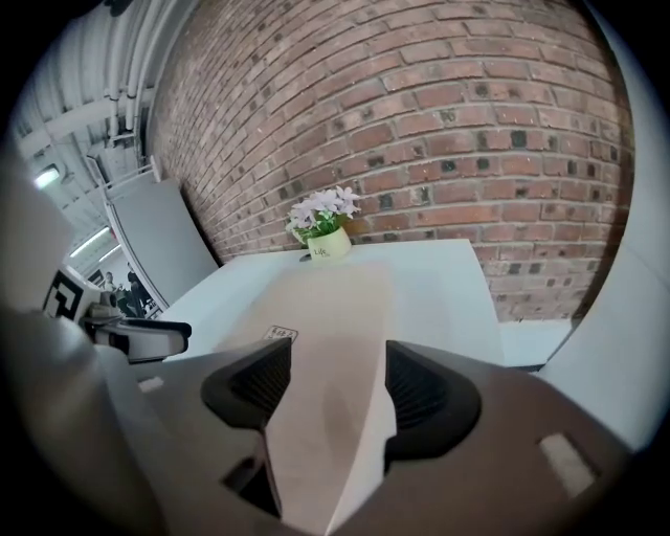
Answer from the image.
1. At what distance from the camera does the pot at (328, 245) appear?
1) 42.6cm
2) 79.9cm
1
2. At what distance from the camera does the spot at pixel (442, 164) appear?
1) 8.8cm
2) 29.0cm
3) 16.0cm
2
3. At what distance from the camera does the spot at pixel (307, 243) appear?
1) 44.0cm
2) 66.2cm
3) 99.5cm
1
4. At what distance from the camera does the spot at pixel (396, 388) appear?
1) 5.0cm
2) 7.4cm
2
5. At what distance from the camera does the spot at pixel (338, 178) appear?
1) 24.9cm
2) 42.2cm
2
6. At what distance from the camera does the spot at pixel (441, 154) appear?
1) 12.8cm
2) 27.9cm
2
